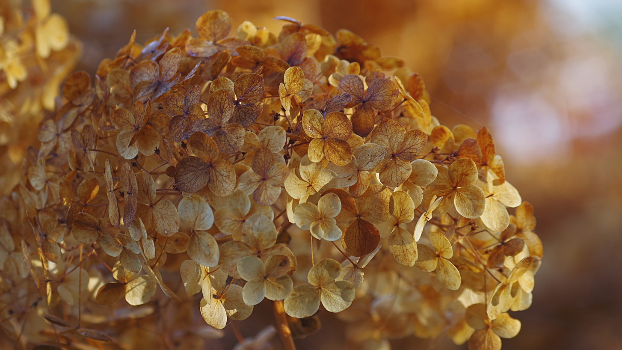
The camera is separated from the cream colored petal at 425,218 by 0.178 meters.
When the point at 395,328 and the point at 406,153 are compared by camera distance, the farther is the point at 395,328.
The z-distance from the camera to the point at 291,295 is 0.175 meters.
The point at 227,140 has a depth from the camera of 0.169 meters.
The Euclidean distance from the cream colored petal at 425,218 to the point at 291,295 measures 0.048 meters.
